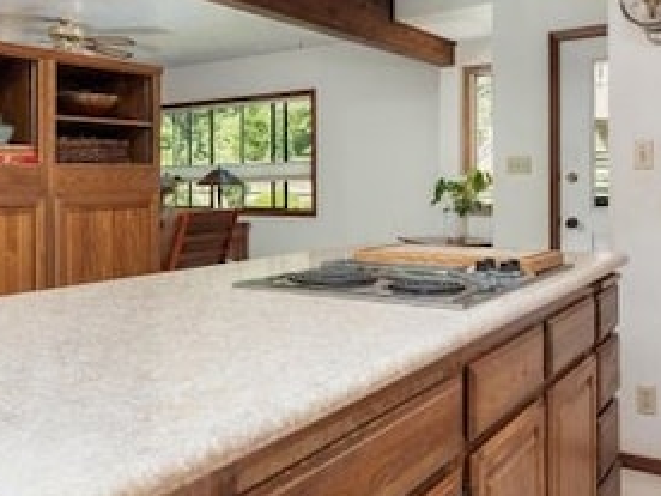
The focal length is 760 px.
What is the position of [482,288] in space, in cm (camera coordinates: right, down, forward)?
(30, 8, 155)

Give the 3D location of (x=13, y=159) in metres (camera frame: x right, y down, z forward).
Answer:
(-1.23, -0.35, 2.86)

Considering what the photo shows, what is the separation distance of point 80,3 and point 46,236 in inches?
99.1

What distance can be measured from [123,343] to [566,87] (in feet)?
12.5

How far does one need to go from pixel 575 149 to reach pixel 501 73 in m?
0.64

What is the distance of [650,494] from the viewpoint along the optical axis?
2.77 meters

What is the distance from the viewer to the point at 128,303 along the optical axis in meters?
1.52

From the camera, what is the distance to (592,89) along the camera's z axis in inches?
171

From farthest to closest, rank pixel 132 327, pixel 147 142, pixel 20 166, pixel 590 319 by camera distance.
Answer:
pixel 147 142
pixel 20 166
pixel 590 319
pixel 132 327

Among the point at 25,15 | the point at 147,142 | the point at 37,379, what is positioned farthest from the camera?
the point at 25,15

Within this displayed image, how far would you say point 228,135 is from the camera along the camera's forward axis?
23.5ft

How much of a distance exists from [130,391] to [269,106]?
6.16 m

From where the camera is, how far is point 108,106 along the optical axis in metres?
3.39

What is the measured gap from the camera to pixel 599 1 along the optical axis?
4266 mm

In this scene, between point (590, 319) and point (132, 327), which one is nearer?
point (132, 327)

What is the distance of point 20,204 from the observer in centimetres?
285

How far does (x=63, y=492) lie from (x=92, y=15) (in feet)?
17.0

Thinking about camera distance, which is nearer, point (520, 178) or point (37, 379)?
point (37, 379)

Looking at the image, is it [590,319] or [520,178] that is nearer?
[590,319]

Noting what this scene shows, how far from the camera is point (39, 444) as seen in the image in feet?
2.29

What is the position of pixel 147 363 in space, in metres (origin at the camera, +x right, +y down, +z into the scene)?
(-0.25, 0.15, 1.02)

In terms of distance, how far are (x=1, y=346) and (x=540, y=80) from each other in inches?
154

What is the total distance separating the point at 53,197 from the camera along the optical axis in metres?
2.97
